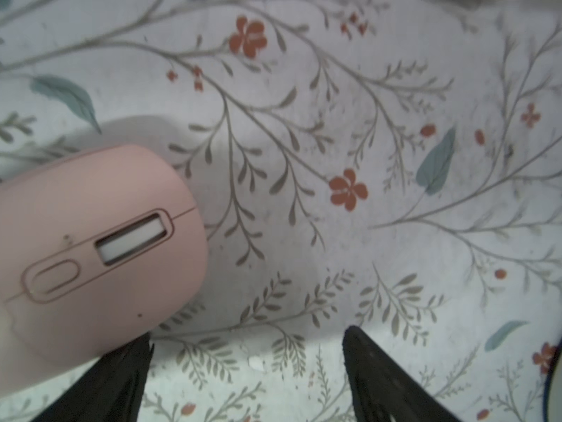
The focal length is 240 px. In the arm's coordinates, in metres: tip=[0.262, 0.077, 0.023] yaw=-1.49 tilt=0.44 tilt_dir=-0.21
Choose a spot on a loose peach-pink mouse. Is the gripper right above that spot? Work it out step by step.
Loose peach-pink mouse: pixel (66, 256)
Going straight down, the gripper lands at: (243, 322)
Error right in the image ~ -0.055 m
Error up in the image ~ 0.038 m
Image right, in the arm's axes = (cos(yaw), sin(yaw)) = (cos(-1.49), sin(-1.49)) = (0.081, -0.997)
Image up, in the arm's axes = (-sin(yaw), cos(yaw)) = (0.997, 0.081)
Move = error right * image right + error up * image up = -0.055 * (0.081, -0.997) + 0.038 * (0.997, 0.081) = (0.033, 0.058) m
New position = tip + move = (0.262, 0.077) + (0.033, 0.058) = (0.295, 0.135) m
Length of the move = sqrt(0.033**2 + 0.058**2) = 0.067 m
Lined up (within 0.02 m)? 0.067 >= 0.02, so no
